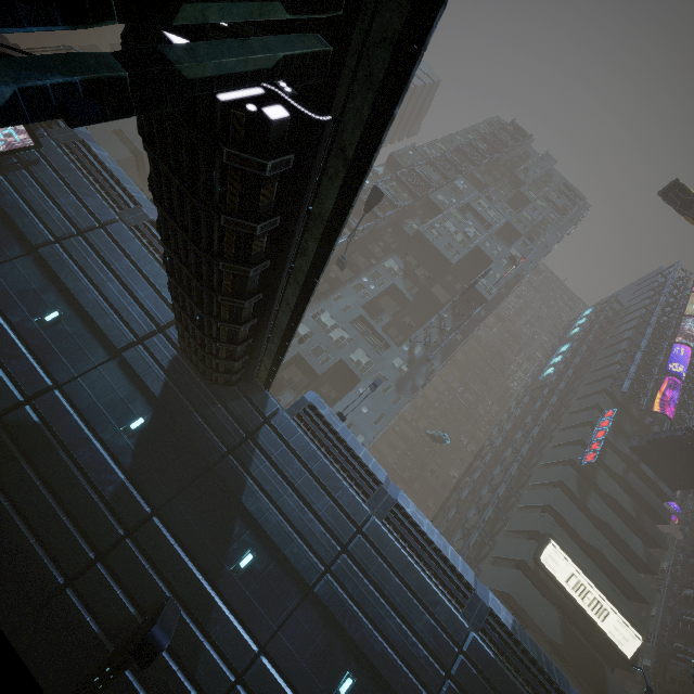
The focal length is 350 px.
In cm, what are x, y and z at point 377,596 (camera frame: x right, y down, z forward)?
(121, 977, 1356)

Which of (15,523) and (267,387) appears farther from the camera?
(267,387)

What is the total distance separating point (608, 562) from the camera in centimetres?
3150

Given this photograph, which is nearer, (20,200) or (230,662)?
(230,662)

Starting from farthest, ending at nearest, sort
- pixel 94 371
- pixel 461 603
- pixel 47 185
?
1. pixel 47 185
2. pixel 461 603
3. pixel 94 371

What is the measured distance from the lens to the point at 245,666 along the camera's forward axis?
1143 cm

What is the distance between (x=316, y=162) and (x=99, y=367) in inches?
511

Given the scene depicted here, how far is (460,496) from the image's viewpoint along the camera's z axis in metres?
40.2

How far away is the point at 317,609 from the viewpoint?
1291 centimetres

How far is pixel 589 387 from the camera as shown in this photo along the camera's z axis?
145 ft

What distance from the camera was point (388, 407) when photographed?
1316 inches

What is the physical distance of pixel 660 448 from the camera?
34969 millimetres

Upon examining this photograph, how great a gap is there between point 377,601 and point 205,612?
6.31 m

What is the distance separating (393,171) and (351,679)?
52.8m

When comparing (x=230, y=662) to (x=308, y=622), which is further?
(x=308, y=622)

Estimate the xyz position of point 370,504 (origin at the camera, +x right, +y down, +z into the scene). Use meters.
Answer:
(1.03, 6.99, 15.38)

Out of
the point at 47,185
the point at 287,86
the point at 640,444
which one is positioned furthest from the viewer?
the point at 640,444

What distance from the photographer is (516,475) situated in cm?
3988

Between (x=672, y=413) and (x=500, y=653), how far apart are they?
39.5 metres

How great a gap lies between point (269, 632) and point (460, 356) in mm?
66287

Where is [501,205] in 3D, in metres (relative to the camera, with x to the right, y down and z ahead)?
(23.48, -21.50, 52.72)

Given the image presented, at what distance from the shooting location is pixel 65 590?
1077 centimetres

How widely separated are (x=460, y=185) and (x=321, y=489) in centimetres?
4651
